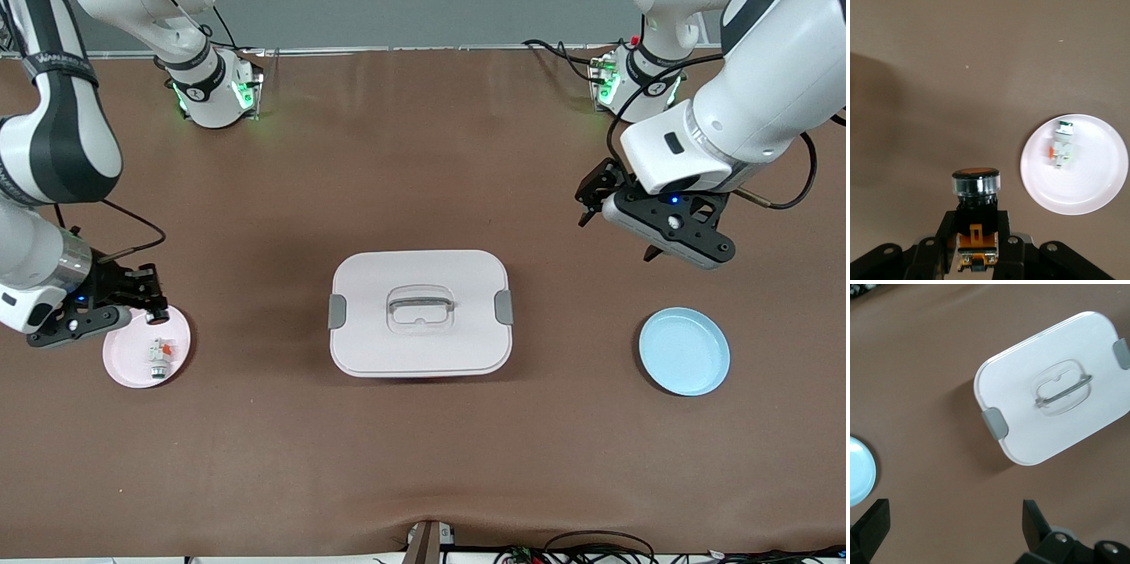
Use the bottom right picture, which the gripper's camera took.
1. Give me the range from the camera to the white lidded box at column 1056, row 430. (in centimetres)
Roughly 47.3 cm.
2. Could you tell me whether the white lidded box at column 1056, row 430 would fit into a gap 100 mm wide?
No.
